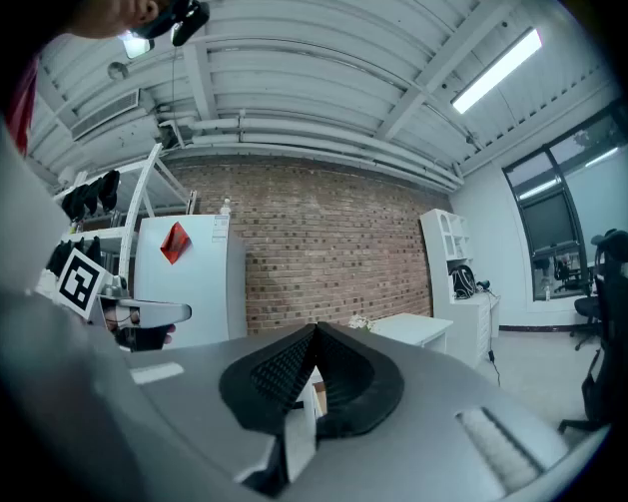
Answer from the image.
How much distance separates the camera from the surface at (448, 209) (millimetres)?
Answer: 2079 millimetres.
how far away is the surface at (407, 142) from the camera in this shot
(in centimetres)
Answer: 157.4 centimetres.
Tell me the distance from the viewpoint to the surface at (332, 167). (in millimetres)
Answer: 1618 millimetres.
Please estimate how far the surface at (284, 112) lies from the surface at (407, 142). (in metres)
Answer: 1.622 metres.
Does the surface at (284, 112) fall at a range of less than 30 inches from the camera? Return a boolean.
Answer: False
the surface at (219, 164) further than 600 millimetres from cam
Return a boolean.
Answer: True
